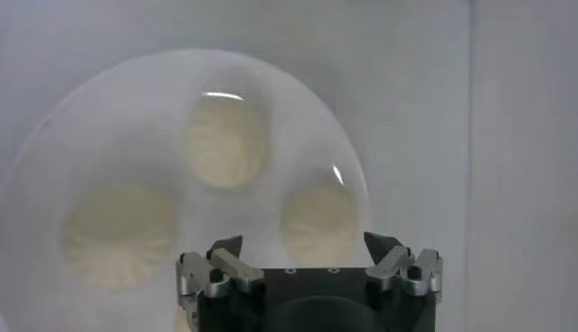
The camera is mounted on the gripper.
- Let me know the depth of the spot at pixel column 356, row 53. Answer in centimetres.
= 37.8
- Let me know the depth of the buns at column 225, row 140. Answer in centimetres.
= 29.4
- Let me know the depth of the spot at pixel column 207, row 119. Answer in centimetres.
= 28.6
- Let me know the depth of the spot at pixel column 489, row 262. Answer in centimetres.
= 40.6
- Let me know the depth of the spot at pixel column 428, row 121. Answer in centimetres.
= 42.1
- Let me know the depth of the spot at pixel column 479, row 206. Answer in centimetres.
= 41.7
